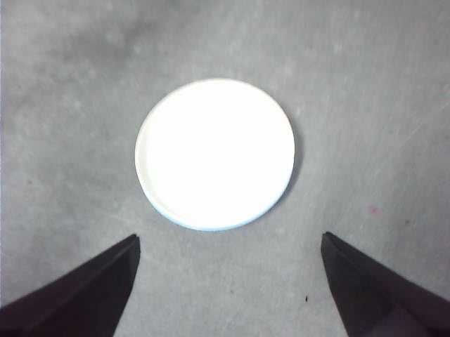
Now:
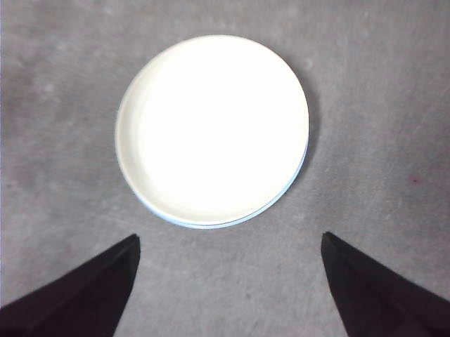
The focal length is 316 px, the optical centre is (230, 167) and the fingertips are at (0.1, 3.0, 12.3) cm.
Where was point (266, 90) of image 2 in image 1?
[262, 126]
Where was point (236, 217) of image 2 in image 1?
[228, 225]
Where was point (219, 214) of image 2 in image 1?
[213, 221]
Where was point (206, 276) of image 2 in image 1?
[197, 272]
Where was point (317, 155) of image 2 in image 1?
[298, 183]
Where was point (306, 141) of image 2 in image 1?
[290, 169]
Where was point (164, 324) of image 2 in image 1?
[156, 310]
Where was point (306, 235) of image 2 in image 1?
[285, 245]
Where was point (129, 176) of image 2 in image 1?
[142, 181]
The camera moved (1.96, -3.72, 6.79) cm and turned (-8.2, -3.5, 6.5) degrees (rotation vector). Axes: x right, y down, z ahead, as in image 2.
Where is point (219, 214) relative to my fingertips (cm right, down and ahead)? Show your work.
In image 1: (213, 221)
Lens distortion: small
With the camera's turn undone = (213, 221) rotated by (8.2, 3.5, -6.5) degrees = (236, 176)
Disparity in y = 176 - 214 = -38 px
Pixels from centre = 176 - 167 = 9 px
Depth = (focal length * move down - pixels from centre * move ahead) / disparity = (316 * (-3.72) - 9 * 6.79) / (-38) = (-1175.52 - 61.11) / (-38) = -1236.63 / (-38) = 32.5 cm
Right of the camera = (x - centre x) * depth / focal length = (219 - 230) * 32.5 / 316 = -1.1 cm
Down from the camera = (y - centre y) * depth / focal length = (214 - 167) * 32.5 / 316 = 4.8 cm
Offset = (right, down, depth) - fingertips = (-1.1, 4.8, 32.5) - (0.1, 3.0, 12.3) = (-1.2, 1.8, 20.2) cm
Would closing now pinch that exact spot? no
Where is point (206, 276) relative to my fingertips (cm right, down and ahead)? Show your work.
In image 1: (197, 272)
Lens distortion: small
With the camera's turn undone = (197, 272) rotated by (8.2, 3.5, -6.5) degrees = (226, 225)
Disparity in y = 225 - 276 = -51 px
Pixels from centre = 225 - 167 = 58 px
Depth = (focal length * move down - pixels from centre * move ahead) / disparity = (316 * (-3.72) - 58 * 6.79) / (-51) = (-1175.52 - 393.82) / (-51) = -1569.34 / (-51) = 30.8 cm
Right of the camera = (x - centre x) * depth / focal length = (206 - 230) * 30.8 / 316 = -2.3 cm
Down from the camera = (y - centre y) * depth / focal length = (276 - 167) * 30.8 / 316 = 10.6 cm
Offset = (right, down, depth) - fingertips = (-2.3, 10.6, 30.8) - (0.1, 3.0, 12.3) = (-2.4, 7.6, 18.5) cm
Would closing now pinch that exact spot? no
